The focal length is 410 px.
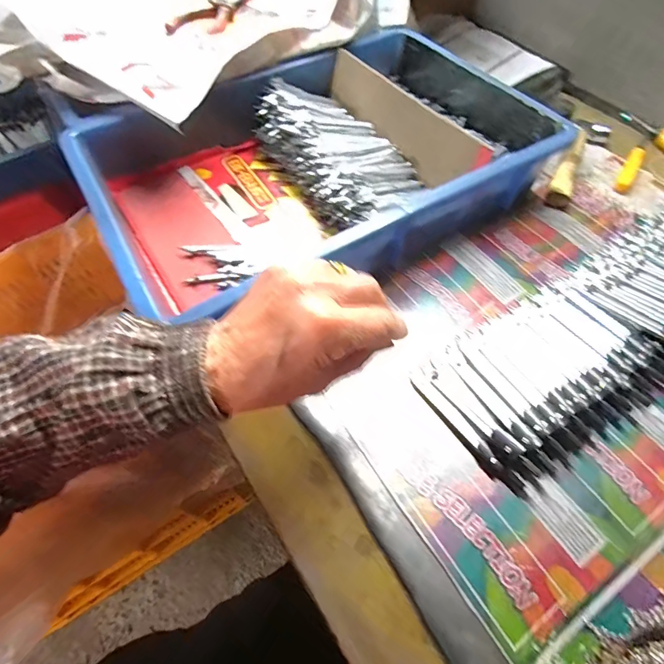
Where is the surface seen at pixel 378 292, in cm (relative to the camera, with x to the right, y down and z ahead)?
(2.6, -2.3, 23.1)

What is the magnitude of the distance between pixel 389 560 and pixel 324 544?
0.145 ft

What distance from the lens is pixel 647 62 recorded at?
1.591 ft

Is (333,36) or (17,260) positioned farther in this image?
(17,260)

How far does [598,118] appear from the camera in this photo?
50.7 centimetres

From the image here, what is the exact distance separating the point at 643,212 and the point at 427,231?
25.5 cm

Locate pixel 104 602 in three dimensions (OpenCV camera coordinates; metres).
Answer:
(-0.448, 0.531, 0.799)

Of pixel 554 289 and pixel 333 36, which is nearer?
pixel 554 289

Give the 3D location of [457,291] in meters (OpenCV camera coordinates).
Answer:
(0.119, -0.039, 0.387)

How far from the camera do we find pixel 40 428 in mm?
216

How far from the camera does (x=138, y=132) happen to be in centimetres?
43.7

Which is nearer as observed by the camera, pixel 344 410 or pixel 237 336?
pixel 237 336

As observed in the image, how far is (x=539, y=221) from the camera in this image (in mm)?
435

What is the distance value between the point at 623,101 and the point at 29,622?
99.2 cm

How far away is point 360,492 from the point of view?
0.292 m

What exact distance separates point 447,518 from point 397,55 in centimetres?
54.3

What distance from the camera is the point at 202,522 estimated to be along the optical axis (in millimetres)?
848

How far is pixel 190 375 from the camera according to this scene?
21.0cm

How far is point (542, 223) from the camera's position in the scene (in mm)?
432

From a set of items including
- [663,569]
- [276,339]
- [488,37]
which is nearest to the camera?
[276,339]

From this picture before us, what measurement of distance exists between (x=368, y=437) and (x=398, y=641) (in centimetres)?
12.6

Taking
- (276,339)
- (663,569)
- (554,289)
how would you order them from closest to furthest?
(276,339), (663,569), (554,289)

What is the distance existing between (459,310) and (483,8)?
0.542 m
